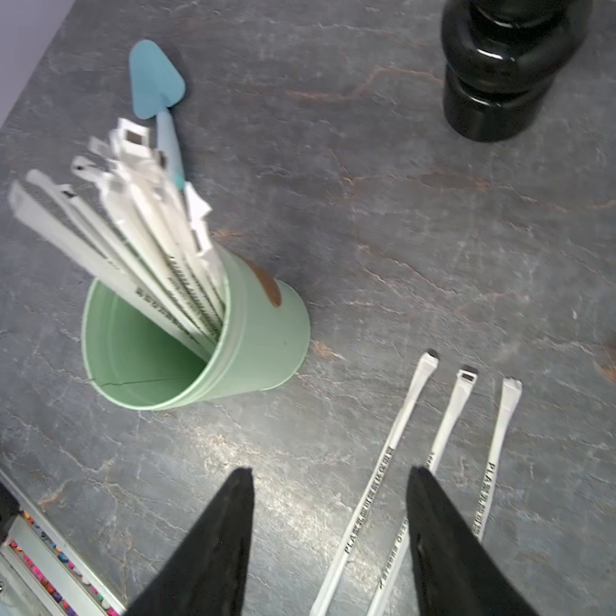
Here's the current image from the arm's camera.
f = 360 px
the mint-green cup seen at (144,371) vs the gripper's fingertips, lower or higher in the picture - higher
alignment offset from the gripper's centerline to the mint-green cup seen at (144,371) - left: 133 mm; down: 78 mm
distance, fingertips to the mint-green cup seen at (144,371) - 211 mm
